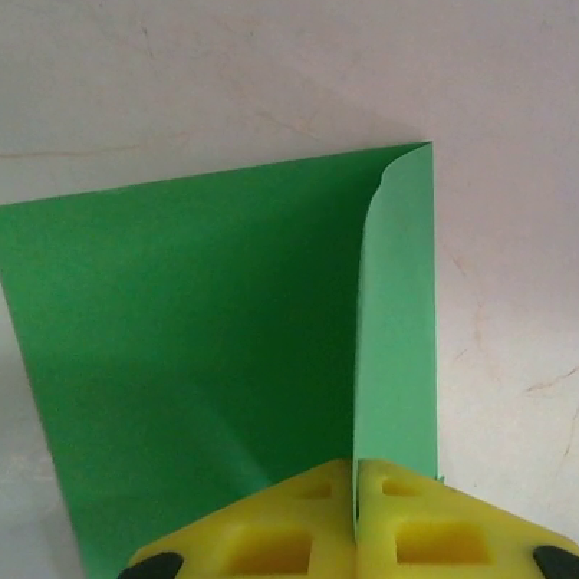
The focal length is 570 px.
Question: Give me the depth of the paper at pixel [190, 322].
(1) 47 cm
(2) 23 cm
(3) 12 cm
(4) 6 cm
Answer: (3)

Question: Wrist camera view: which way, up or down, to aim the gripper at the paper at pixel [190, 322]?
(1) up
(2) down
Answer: (1)

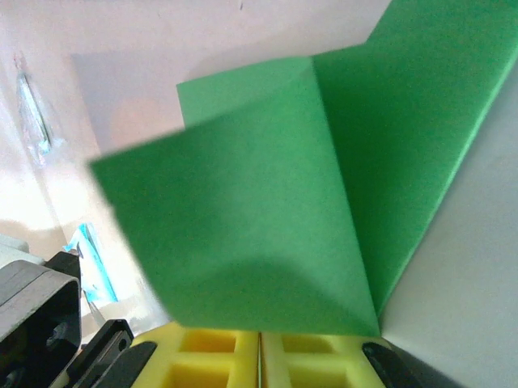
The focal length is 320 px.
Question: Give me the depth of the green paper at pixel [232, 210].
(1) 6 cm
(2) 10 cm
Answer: (1)

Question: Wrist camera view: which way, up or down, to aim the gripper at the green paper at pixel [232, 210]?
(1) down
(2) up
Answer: (2)

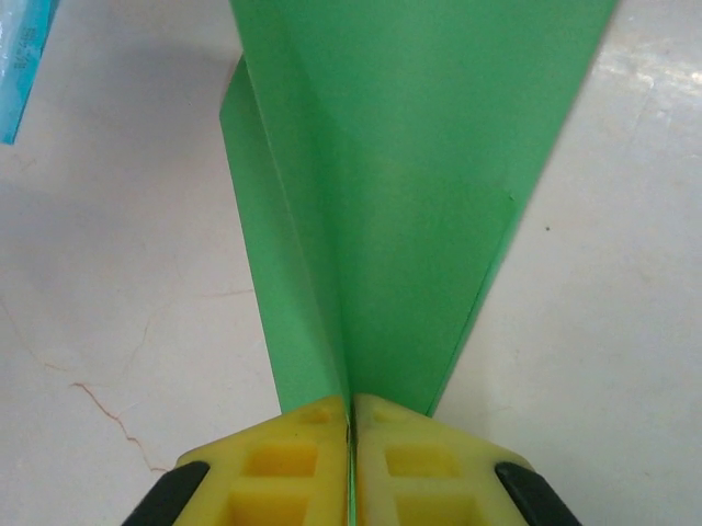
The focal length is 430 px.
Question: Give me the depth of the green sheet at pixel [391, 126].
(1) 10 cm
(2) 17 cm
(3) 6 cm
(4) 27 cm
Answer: (1)

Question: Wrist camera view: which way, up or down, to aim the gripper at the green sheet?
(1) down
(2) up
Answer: (2)

